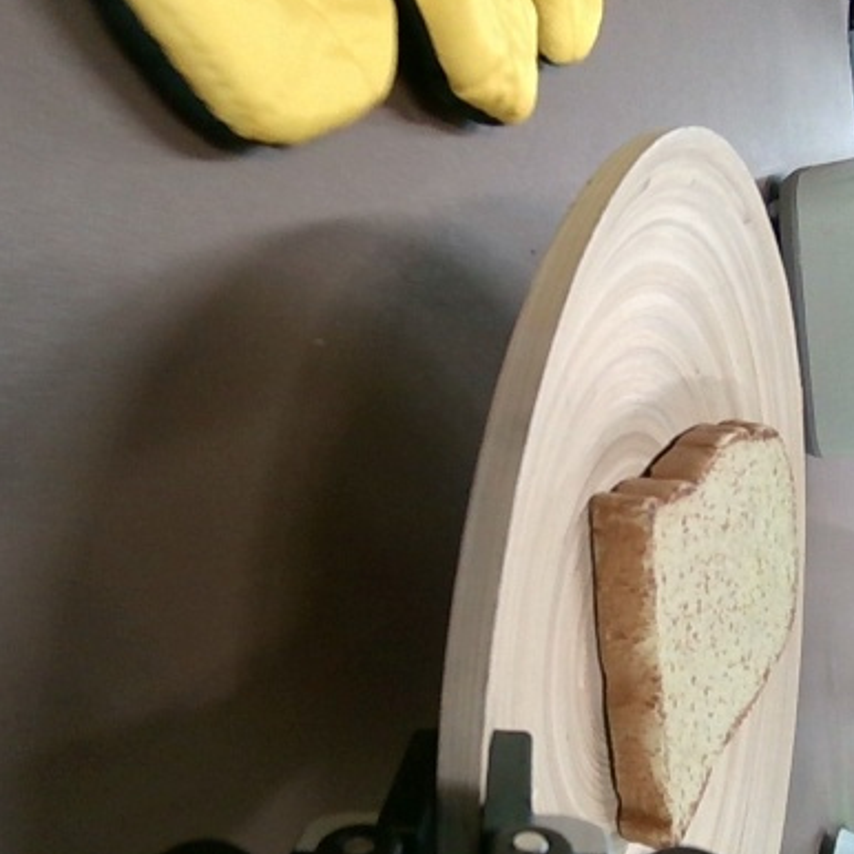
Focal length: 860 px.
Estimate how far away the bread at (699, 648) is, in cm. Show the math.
Real size ~ 10.8 cm
Endpoints: (690, 432), (706, 781)
Size in pixels = sqrt((706 - 690)**2 + (781 - 432)**2) = 349 px
Distance from the camera = focal length * real size / size in pixels = 860 * 10.8 / 349 = 26.6 cm
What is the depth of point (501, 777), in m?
0.14
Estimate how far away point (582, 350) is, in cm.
21.4
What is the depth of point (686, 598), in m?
0.24
